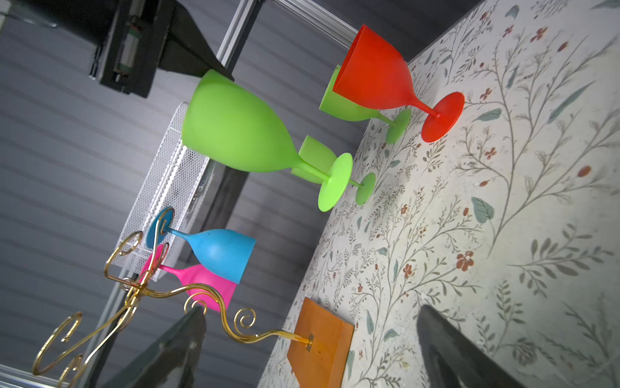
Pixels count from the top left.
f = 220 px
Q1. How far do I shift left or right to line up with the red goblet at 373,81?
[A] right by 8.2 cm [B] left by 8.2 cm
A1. A

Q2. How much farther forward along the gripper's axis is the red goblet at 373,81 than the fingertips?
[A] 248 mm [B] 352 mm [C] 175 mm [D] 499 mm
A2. A

